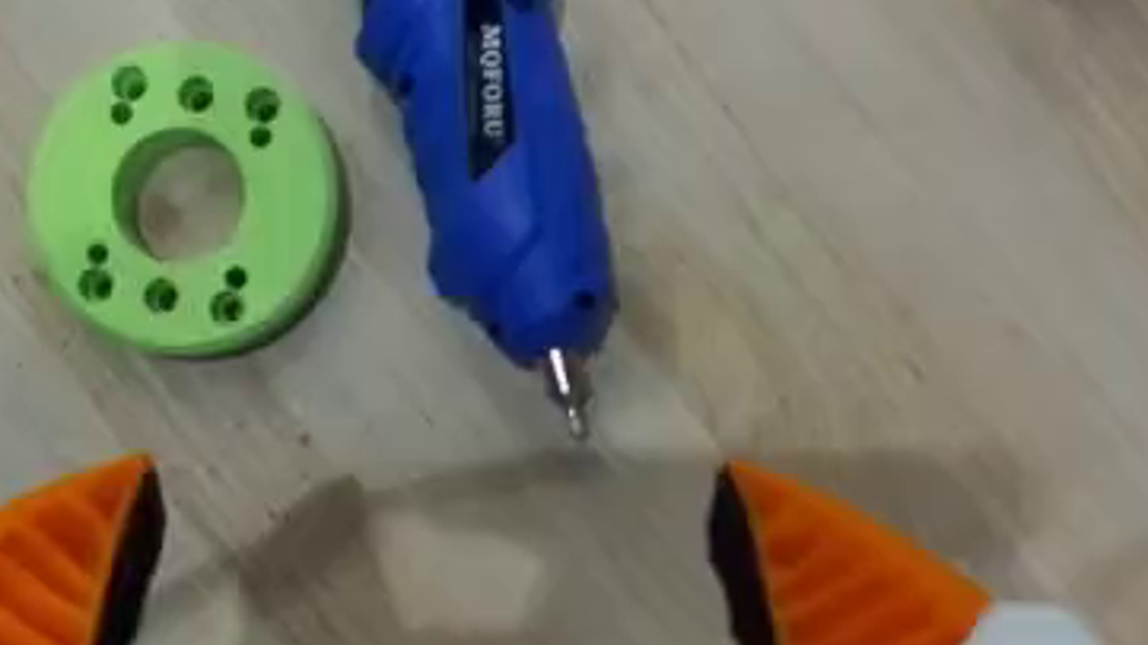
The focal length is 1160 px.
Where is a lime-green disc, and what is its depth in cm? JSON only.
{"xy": [182, 96], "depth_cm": 32.7}
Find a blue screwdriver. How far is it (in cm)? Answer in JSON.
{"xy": [459, 46], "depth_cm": 29.8}
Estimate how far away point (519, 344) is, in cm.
30.8
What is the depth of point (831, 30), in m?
0.33
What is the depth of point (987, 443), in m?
0.33
